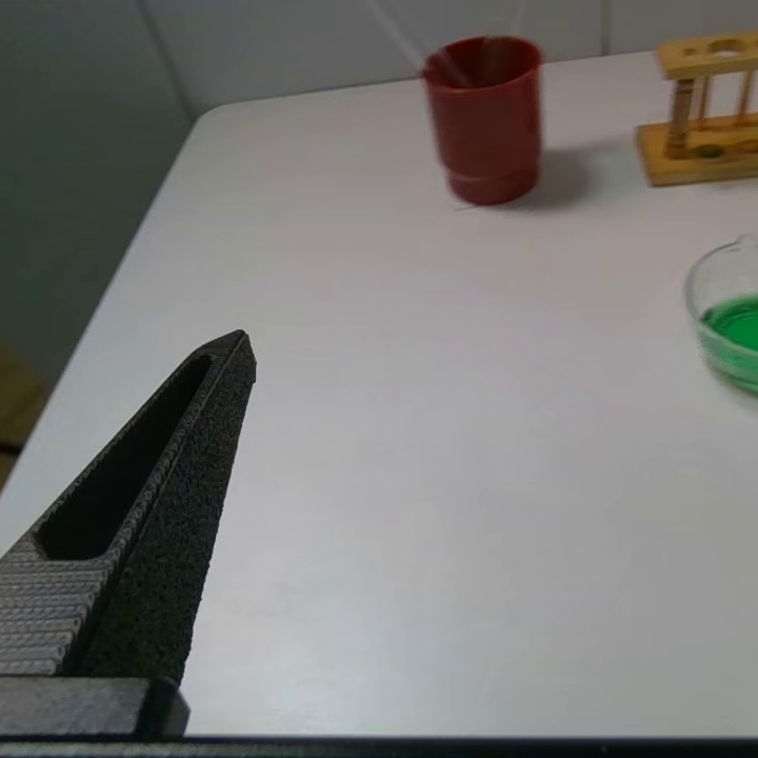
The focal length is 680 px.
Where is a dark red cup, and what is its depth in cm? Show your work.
Location: (480, 161)
Edge pixels: (433, 120), (539, 120)
Apparent size = 539 - 433 = 106 px
Actual size ≈ 7.1 cm
Depth = focal length × actual size / apparent size = 680 × 7.1 / 106 = 45.5 cm
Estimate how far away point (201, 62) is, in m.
0.641
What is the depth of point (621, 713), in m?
0.262
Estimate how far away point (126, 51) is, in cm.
63.3
